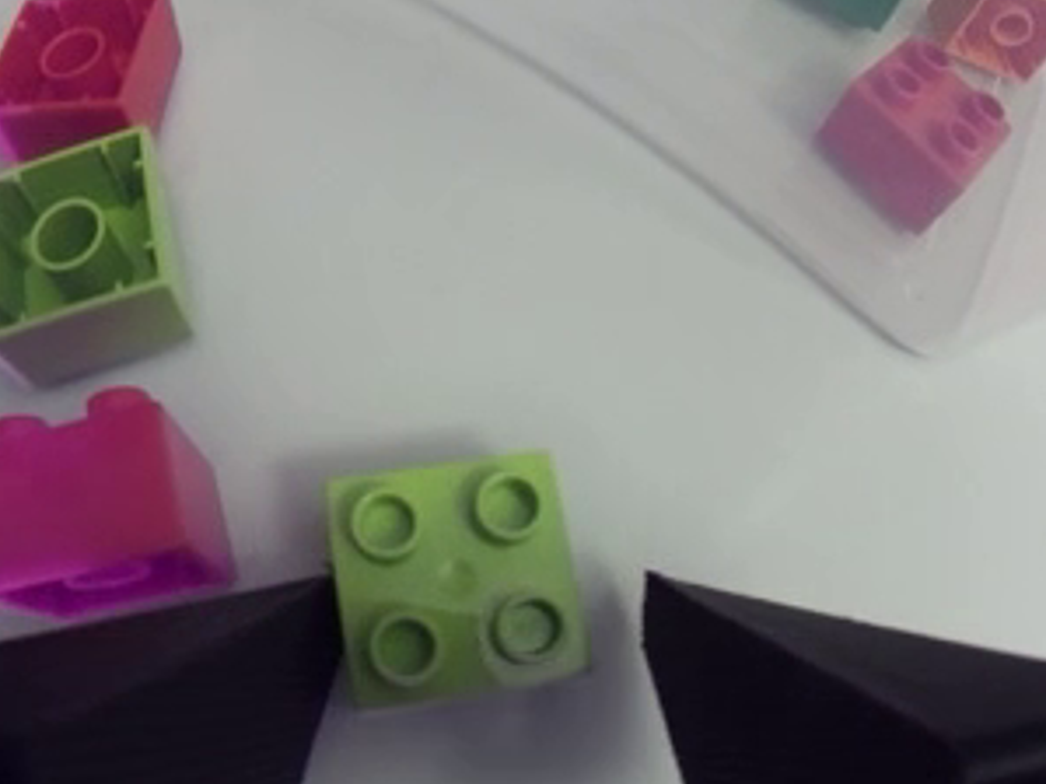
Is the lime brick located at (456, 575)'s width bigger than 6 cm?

no

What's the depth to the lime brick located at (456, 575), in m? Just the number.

0.101

